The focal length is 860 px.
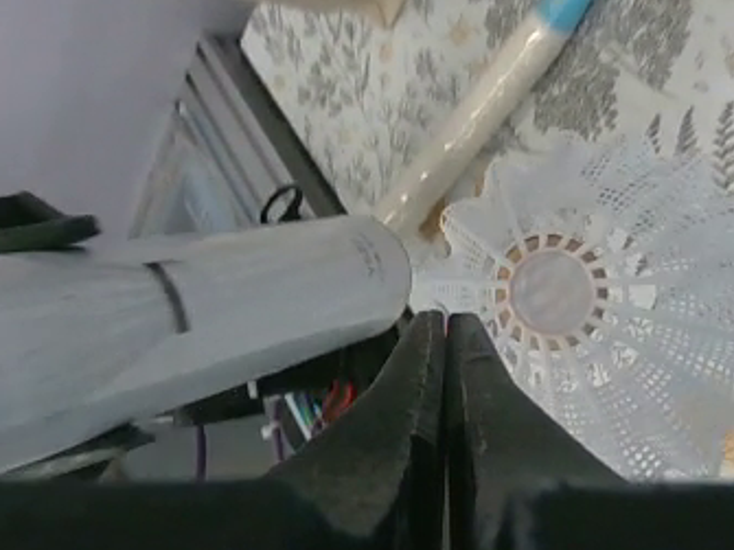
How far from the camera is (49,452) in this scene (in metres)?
0.258

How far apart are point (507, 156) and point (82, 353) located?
0.274 metres

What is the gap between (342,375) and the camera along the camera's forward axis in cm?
55.4

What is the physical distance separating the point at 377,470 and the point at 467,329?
0.178 feet

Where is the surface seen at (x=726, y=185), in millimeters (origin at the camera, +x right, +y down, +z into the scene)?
(157, -39, 359)

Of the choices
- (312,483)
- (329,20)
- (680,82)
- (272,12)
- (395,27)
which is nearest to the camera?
(312,483)

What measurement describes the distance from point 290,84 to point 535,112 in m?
0.245

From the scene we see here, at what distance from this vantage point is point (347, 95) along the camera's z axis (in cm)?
57.7

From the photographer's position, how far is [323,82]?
0.598 meters

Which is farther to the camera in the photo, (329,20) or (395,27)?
(329,20)

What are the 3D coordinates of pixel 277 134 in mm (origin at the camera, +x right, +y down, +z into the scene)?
(-66, -106, 648)

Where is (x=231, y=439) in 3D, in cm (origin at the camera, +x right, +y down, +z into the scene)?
(-10.8, 13.2, 72.0)

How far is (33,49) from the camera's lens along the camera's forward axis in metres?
0.685

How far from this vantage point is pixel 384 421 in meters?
0.096

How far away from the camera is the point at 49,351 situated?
0.248 meters

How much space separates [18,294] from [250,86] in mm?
466

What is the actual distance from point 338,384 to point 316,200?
0.134m

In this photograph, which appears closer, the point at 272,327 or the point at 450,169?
the point at 272,327

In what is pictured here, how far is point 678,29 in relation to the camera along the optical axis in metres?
0.372

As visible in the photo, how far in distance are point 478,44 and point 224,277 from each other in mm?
239

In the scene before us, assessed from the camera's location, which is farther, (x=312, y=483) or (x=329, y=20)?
(x=329, y=20)

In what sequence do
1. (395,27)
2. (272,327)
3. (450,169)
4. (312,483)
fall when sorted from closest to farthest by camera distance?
(312,483)
(272,327)
(450,169)
(395,27)

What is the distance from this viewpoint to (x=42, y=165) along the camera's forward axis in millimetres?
773
